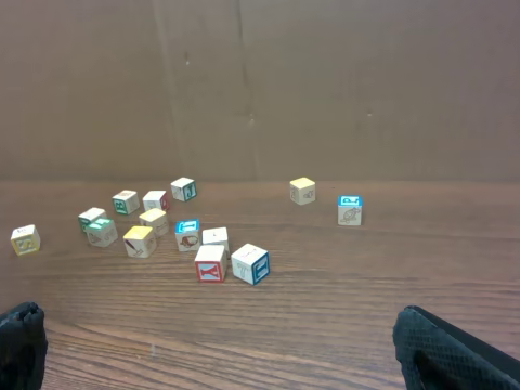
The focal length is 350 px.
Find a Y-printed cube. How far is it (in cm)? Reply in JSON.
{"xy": [250, 256], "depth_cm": 38.7}
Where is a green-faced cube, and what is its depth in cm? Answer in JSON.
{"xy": [183, 187], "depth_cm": 59.7}
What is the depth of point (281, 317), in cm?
33.9
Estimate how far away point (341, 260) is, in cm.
40.7
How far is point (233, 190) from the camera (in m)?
0.626
